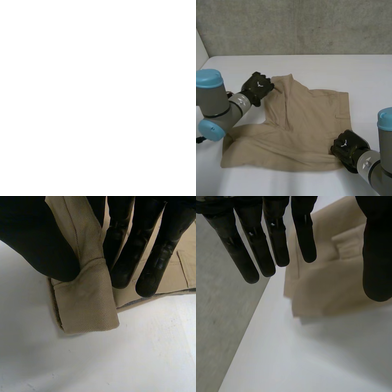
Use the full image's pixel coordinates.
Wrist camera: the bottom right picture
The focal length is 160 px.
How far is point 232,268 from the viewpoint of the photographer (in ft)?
1.795

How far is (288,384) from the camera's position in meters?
0.275

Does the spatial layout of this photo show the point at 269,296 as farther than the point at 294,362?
Yes

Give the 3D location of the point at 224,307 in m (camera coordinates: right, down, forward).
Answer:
(-0.222, 0.046, 0.526)

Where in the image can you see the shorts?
[334, 286]

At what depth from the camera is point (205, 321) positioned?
496 millimetres

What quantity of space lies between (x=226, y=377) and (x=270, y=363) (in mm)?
237

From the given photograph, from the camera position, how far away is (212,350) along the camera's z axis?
1.639 feet

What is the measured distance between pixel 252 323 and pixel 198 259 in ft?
0.842

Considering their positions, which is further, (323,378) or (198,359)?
(198,359)

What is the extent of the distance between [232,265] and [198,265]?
98mm

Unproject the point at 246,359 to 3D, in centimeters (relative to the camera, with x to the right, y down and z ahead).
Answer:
(-12.9, 17.8, 44.1)

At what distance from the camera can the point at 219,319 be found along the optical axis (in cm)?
51.5

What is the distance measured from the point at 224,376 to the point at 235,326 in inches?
6.21

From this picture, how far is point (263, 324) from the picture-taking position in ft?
1.533

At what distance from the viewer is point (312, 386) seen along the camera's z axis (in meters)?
0.237

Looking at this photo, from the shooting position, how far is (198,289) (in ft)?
1.624
